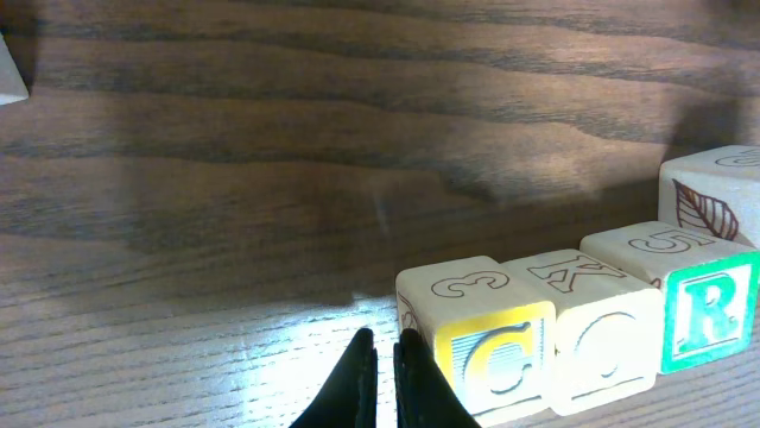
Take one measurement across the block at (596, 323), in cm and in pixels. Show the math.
Physical size ≈ 4.0 cm
Edge pixels: (572, 250), (621, 398)
Apparent size = √((621 - 572)² + (398 - 250)²) = 156 px
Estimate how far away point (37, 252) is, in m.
0.087
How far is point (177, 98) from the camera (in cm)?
8.6
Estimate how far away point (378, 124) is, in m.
0.098
